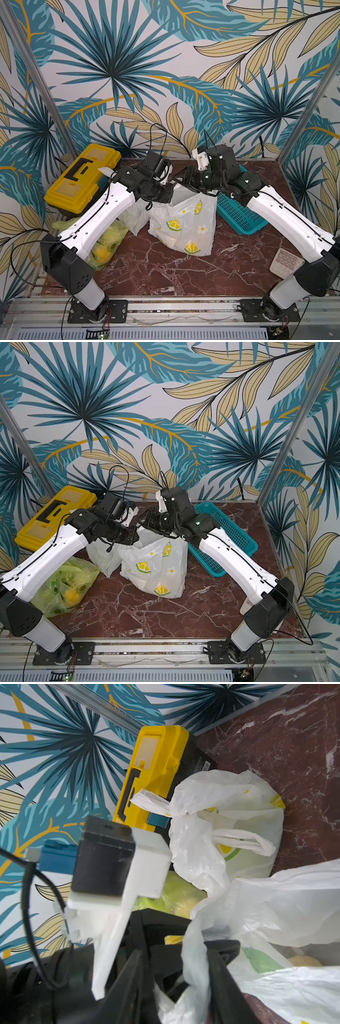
### Could you estimate how far the knotted white bag seen at <226, 822> is from the fingertips of the gripper?
Looks like 270 millimetres.

